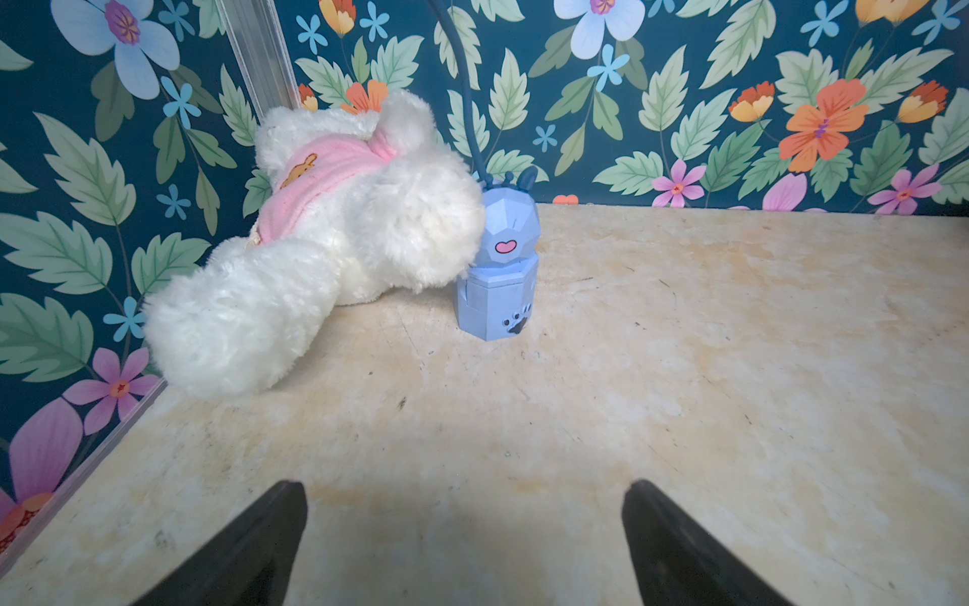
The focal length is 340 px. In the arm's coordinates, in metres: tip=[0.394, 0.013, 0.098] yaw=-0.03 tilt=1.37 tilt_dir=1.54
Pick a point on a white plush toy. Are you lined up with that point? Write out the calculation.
White plush toy: pixel (324, 247)
Where the gripper would land, going straight down: (473, 591)
Error right in the image ≈ -0.096 m
Error up in the image ≈ 0.155 m
Image right, in the arm's axes = (cos(yaw), sin(yaw)) = (cos(-0.03), sin(-0.03)) = (1.000, -0.030)
Image up, in the arm's axes = (-sin(yaw), cos(yaw)) = (0.030, 1.000)
Move = error right * image right + error up * image up = -0.096 * (1.000, -0.030) + 0.155 * (0.030, 1.000) = (-0.091, 0.158) m
Target = tip + move = (0.394, 0.013) + (-0.091, 0.158) = (0.303, 0.171) m
Length of the move = sqrt((-0.091)^2 + 0.158^2) = 0.182 m
Lined up (within 0.02 m)? 0.182 >= 0.02, so no
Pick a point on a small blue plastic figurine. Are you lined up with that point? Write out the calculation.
Small blue plastic figurine: pixel (497, 267)
Where the gripper would land, going straight down: (473, 591)
Error right in the image ≈ 0.019 m
Error up in the image ≈ 0.143 m
Image right, in the arm's axes = (cos(yaw), sin(yaw)) = (cos(-0.03), sin(-0.03)) = (1.000, -0.030)
Image up, in the arm's axes = (-sin(yaw), cos(yaw)) = (0.030, 1.000)
Move = error right * image right + error up * image up = 0.019 * (1.000, -0.030) + 0.143 * (0.030, 1.000) = (0.023, 0.142) m
Target = tip + move = (0.394, 0.013) + (0.023, 0.142) = (0.417, 0.155) m
Length of the move = sqrt(0.023^2 + 0.142^2) = 0.144 m
Lined up (within 0.02 m)? 0.144 >= 0.02, so no
